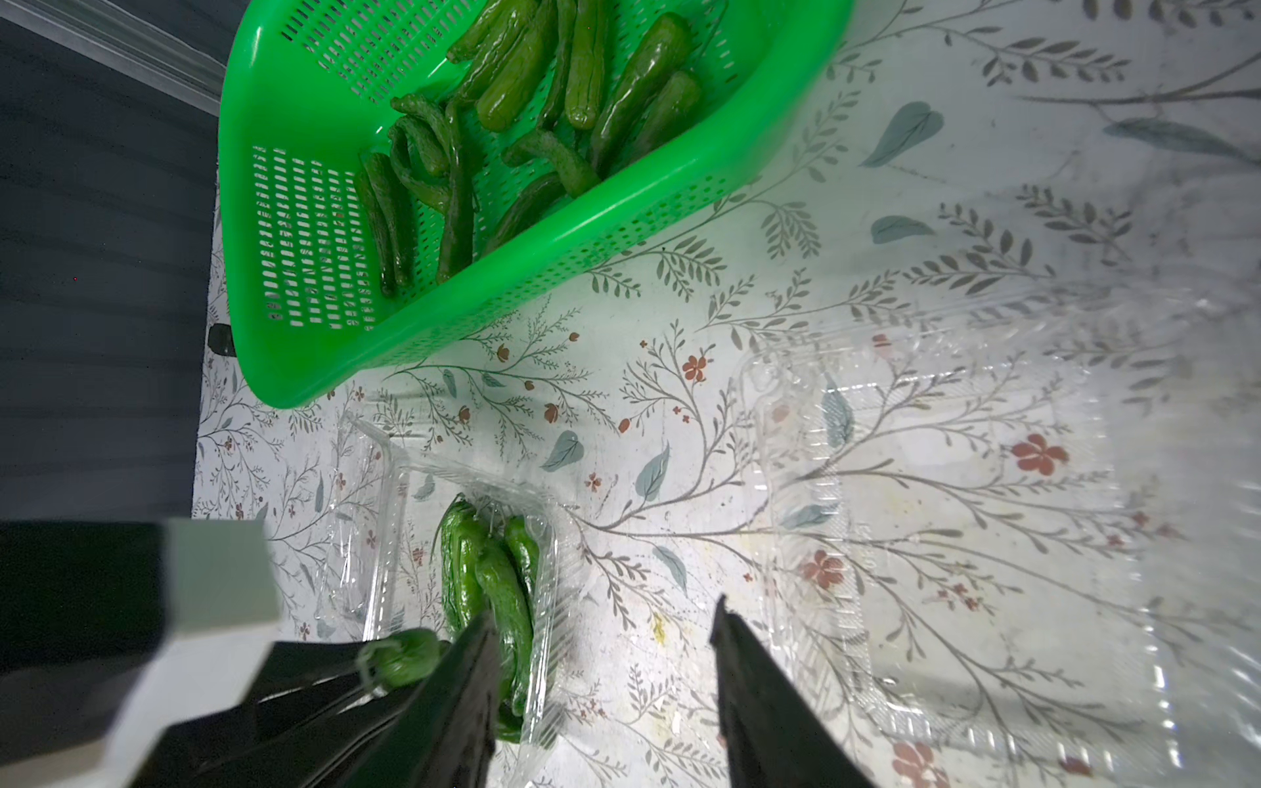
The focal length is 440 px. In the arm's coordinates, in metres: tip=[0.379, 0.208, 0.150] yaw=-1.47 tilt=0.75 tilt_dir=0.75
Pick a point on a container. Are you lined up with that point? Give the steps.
Container: at (378, 581)
Going straight down, the gripper lands at: (754, 526)
Offset right in the picture ≈ -0.297 m
Offset up in the picture ≈ -0.067 m
Picture right, in the arm's axes = (cos(yaw), sin(yaw)) = (cos(-1.47), sin(-1.47)) = (0.101, -0.995)
Picture up, in the arm's axes = (-sin(yaw), cos(yaw)) = (0.995, 0.101)
Move = offset right · picture right + offset up · picture up = -0.297 · (0.101, -0.995) + (-0.067) · (0.995, 0.101) = (-0.097, 0.289) m
New position = tip + move = (0.379, 0.208) + (-0.097, 0.289) = (0.282, 0.497) m
Length of the move = √((-0.097)² + 0.289²) = 0.305 m
Lined up (within 0.02 m)? 0.305 ≥ 0.02, so no
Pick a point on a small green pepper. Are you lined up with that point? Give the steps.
Small green pepper: at (540, 143)
Going straight down, the gripper lands at: (754, 526)
Offset right in the picture ≈ -0.109 m
Offset up in the picture ≈ 0.201 m
Picture right, in the arm's axes = (cos(yaw), sin(yaw)) = (cos(-1.47), sin(-1.47)) = (0.101, -0.995)
Picture up, in the arm's axes = (-sin(yaw), cos(yaw)) = (0.995, 0.101)
Move = offset right · picture right + offset up · picture up = -0.109 · (0.101, -0.995) + 0.201 · (0.995, 0.101) = (0.189, 0.129) m
New position = tip + move = (0.379, 0.208) + (0.189, 0.129) = (0.568, 0.337) m
Length of the move = √(0.189² + 0.129²) = 0.229 m
Lined up (within 0.02 m)? 0.229 ≥ 0.02, so no
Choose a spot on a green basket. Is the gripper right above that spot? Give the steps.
Green basket: at (321, 61)
Going straight down, the gripper lands at: (754, 526)
Offset right in the picture ≈ -0.294 m
Offset up in the picture ≈ 0.303 m
Picture right, in the arm's axes = (cos(yaw), sin(yaw)) = (cos(-1.47), sin(-1.47)) = (0.101, -0.995)
Picture up, in the arm's axes = (-sin(yaw), cos(yaw)) = (0.995, 0.101)
Move = offset right · picture right + offset up · picture up = -0.294 · (0.101, -0.995) + 0.303 · (0.995, 0.101) = (0.272, 0.323) m
New position = tip + move = (0.379, 0.208) + (0.272, 0.323) = (0.651, 0.531) m
Length of the move = √(0.272² + 0.323²) = 0.422 m
Lined up (within 0.02 m)? 0.422 ≥ 0.02, so no
